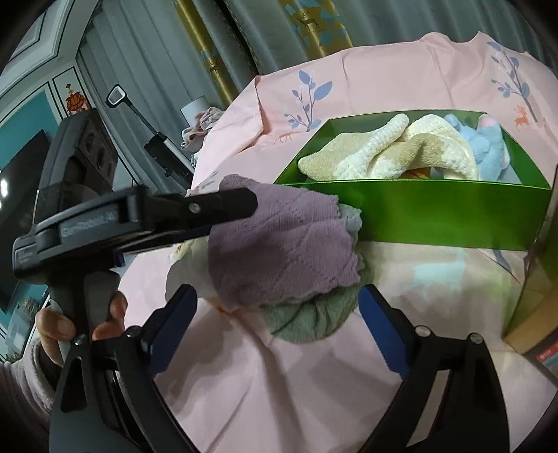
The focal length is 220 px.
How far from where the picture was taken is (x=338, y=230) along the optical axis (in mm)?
138

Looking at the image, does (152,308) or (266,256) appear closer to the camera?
(266,256)

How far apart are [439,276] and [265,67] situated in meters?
1.11

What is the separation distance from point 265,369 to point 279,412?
1.46 inches

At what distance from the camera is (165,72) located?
99.4 centimetres

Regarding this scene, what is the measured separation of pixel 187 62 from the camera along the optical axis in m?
0.92

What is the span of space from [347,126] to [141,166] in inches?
87.96

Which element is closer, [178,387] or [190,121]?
[178,387]

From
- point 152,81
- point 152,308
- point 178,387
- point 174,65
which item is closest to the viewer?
point 178,387

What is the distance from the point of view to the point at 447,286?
127mm

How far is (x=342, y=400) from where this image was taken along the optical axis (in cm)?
10.2

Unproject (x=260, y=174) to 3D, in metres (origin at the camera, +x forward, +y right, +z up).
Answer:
(0.413, -0.039, 0.105)

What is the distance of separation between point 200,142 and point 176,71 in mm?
814

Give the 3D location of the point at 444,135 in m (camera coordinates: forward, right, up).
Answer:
(0.156, 0.169, 0.095)

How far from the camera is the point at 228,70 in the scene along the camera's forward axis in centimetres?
84.0

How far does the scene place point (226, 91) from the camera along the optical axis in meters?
0.98

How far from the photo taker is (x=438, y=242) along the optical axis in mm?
155

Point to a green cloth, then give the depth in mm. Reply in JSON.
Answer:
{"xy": [307, 321], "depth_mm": 140}
